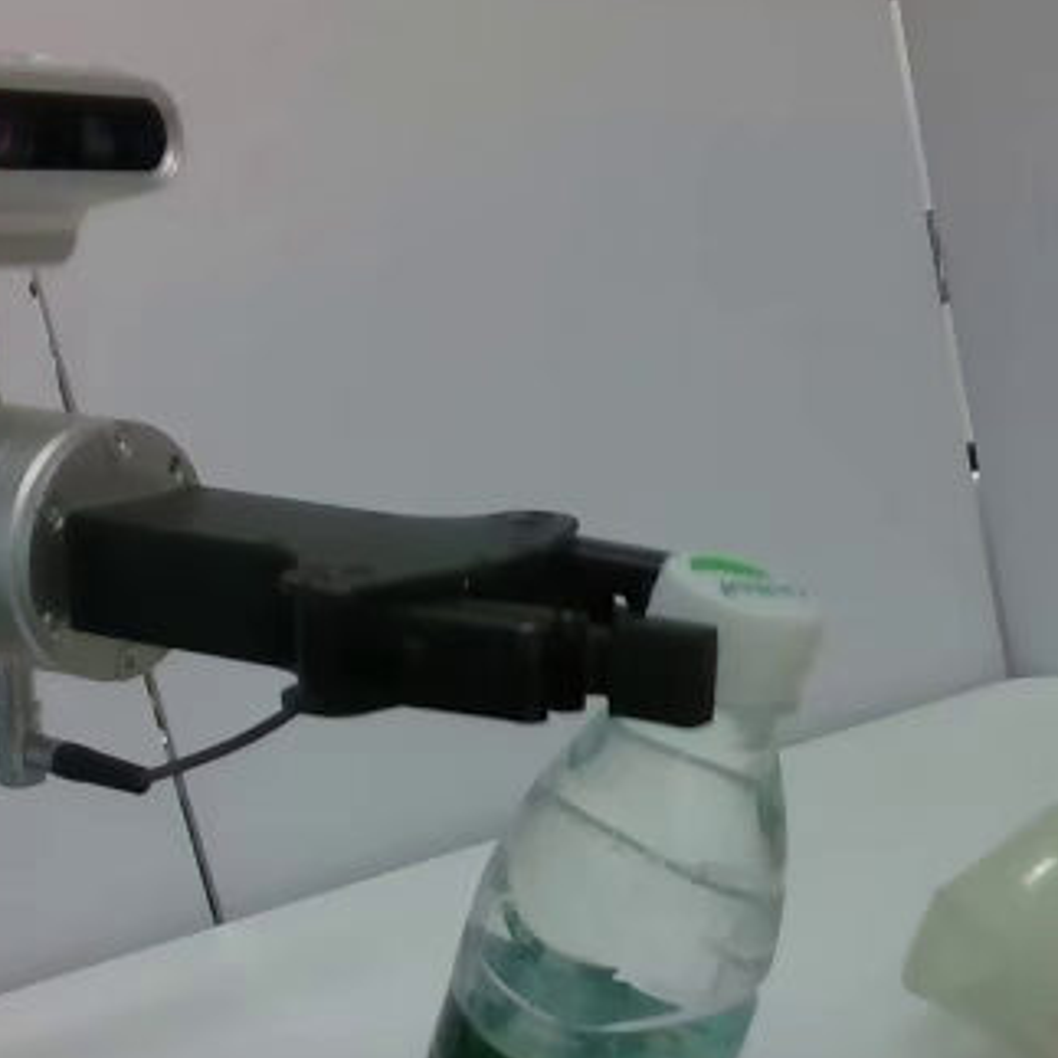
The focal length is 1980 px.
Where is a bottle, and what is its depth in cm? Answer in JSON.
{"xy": [623, 918], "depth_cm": 37.1}
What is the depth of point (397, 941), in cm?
77.4
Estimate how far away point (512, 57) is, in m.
0.840
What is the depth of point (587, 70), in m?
0.855
